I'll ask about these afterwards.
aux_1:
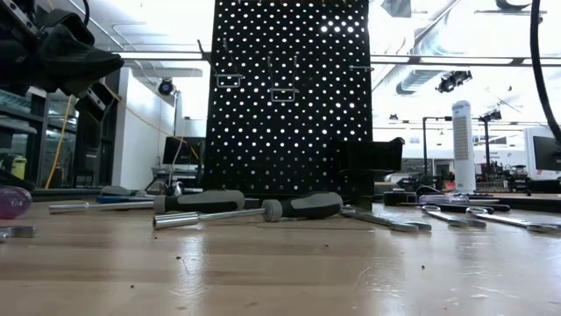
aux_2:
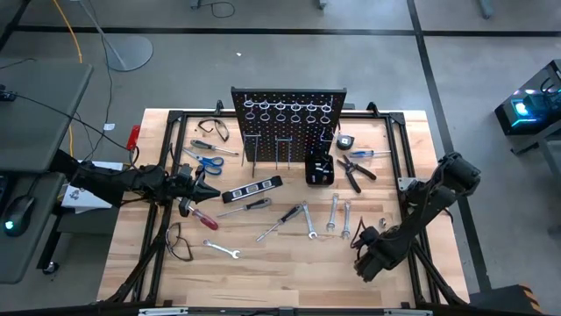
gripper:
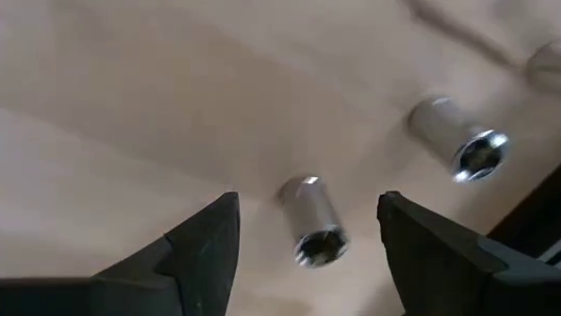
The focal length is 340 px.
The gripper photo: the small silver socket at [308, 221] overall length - 3.2 centimetres
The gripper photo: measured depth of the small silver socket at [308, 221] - 11.0 centimetres
